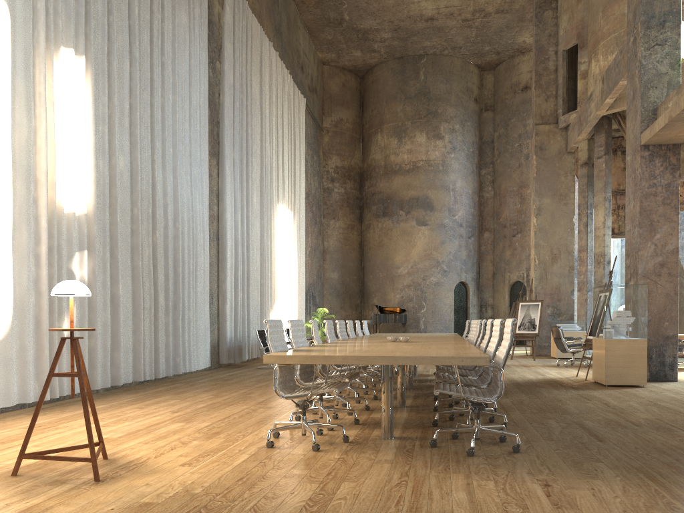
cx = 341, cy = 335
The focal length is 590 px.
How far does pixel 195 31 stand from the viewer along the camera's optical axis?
438 inches

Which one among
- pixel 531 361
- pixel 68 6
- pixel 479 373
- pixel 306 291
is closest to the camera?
pixel 479 373

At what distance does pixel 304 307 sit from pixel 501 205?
9.85 metres

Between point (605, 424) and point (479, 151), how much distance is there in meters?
21.1

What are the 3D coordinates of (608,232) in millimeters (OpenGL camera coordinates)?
(7030, 2716, -15464)

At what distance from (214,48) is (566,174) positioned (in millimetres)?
9878

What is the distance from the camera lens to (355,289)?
25.2 meters

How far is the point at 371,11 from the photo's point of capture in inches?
786

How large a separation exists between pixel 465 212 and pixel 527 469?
69.3ft

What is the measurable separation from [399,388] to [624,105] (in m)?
9.98

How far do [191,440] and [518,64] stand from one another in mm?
23221

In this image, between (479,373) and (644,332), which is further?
(644,332)

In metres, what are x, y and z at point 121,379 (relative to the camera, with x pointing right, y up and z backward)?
(-3.19, -0.63, -8.50)

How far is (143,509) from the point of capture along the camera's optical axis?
3142mm

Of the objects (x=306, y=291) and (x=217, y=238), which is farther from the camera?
(x=306, y=291)

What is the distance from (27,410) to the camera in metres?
6.69

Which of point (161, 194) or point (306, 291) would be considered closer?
point (161, 194)

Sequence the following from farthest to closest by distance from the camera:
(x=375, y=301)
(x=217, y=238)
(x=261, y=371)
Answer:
(x=375, y=301) → (x=217, y=238) → (x=261, y=371)

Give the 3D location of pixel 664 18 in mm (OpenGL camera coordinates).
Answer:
(5200, 5112, -9452)

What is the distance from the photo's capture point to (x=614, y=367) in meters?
8.84

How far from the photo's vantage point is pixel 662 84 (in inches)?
373

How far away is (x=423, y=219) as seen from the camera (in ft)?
76.8

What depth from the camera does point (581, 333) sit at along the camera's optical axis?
50.0 feet
